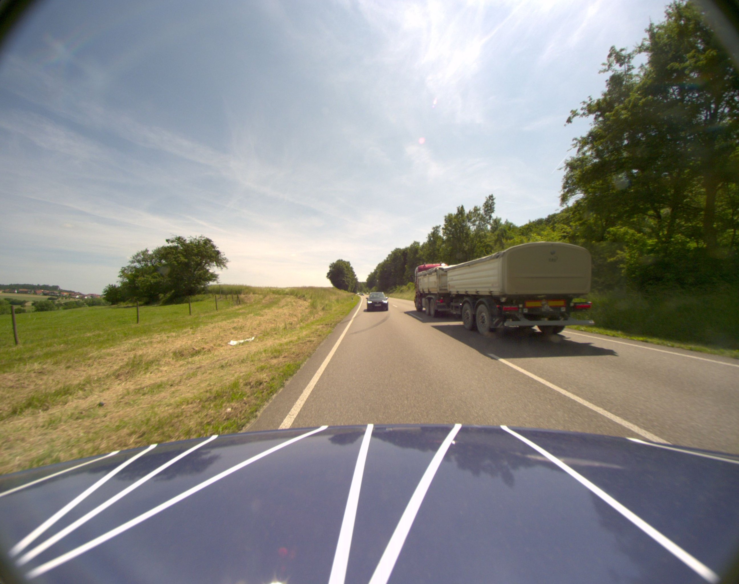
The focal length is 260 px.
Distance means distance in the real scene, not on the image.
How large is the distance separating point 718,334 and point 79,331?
87.4ft

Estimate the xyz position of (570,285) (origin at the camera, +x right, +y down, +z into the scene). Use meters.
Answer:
(3.56, -0.18, 4.63)

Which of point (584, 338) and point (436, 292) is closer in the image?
point (584, 338)

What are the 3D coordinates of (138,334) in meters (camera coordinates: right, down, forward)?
(-10.02, 1.71, 11.22)

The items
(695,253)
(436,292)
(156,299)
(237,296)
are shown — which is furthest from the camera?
(156,299)

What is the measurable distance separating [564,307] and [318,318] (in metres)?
15.0

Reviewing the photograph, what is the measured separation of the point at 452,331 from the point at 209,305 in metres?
27.1

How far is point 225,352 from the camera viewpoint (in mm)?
9696

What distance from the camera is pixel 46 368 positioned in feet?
23.5

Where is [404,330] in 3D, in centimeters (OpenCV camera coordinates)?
(143, 149, 1102)

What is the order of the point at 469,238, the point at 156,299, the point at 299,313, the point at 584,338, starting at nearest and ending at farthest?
1. the point at 584,338
2. the point at 299,313
3. the point at 469,238
4. the point at 156,299

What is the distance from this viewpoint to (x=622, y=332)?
233 inches

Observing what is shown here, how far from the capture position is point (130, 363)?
7.85m

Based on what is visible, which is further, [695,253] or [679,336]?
[679,336]

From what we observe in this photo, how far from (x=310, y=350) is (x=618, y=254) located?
7275mm

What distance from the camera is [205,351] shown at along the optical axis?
9071 millimetres

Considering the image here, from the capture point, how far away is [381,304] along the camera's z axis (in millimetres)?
22506

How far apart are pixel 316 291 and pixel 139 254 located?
36396 mm

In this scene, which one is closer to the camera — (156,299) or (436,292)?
(436,292)

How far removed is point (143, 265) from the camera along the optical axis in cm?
4871

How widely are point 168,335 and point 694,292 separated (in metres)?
16.3

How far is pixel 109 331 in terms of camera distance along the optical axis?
12562 millimetres

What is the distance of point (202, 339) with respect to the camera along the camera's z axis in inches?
430
